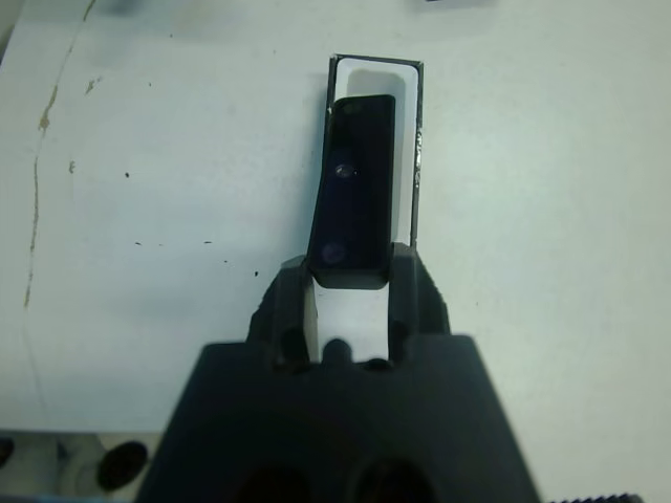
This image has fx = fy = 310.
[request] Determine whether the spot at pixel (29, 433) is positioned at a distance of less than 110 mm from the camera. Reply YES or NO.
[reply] NO
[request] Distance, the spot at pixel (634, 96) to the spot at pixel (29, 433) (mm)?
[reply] The straight-line distance between the spot at pixel (634, 96) and the spot at pixel (29, 433) is 424 mm.
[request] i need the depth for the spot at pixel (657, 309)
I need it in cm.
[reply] From the viewpoint of this photo, the spot at pixel (657, 309) is 19.0 cm away.
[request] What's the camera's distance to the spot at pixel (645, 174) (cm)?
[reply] From the lens, the spot at pixel (645, 174) is about 19.8 cm away.
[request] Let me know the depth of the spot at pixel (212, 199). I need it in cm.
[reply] The spot at pixel (212, 199) appears at a camera distance of 18.5 cm.
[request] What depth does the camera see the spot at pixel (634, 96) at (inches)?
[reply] The distance from the camera to the spot at pixel (634, 96) is 8.0 in.
